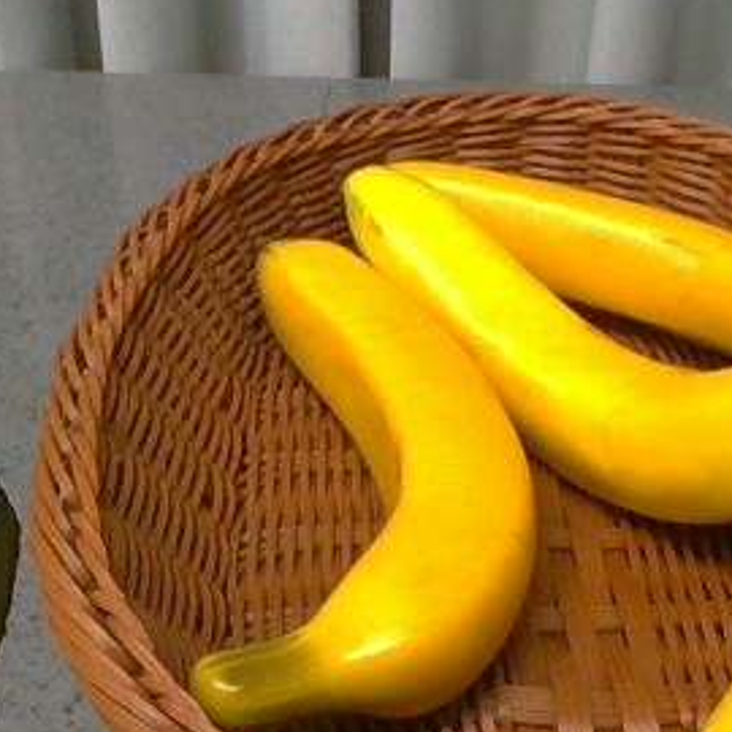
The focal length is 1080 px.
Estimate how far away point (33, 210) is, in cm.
48.8
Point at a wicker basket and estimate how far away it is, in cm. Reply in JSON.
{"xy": [207, 502], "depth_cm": 30.0}
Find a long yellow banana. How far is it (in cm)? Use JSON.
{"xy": [725, 288], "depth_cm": 33.9}
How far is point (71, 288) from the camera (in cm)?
43.0
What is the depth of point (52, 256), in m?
0.453
